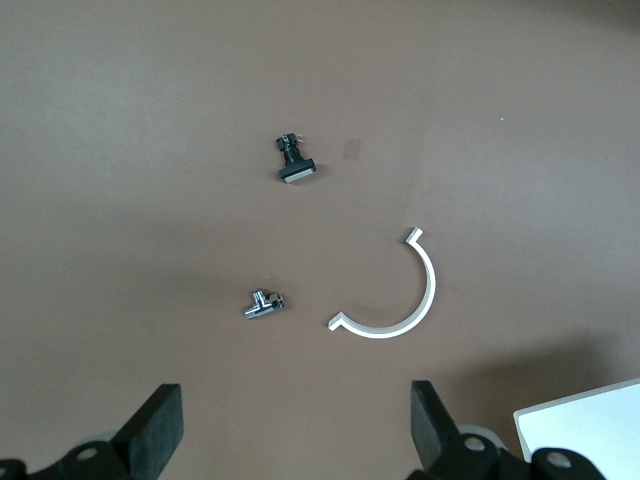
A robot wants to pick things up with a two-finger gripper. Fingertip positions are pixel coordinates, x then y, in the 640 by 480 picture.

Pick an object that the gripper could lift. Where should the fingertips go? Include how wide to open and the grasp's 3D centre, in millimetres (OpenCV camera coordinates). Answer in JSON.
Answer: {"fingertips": [[272, 169], [315, 152]], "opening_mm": 65, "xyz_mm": [-41, -118, 548]}

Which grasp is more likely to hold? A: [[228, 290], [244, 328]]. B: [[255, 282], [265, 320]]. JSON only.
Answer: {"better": "B", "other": "misses"}

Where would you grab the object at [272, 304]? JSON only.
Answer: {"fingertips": [[256, 282], [269, 318]]}

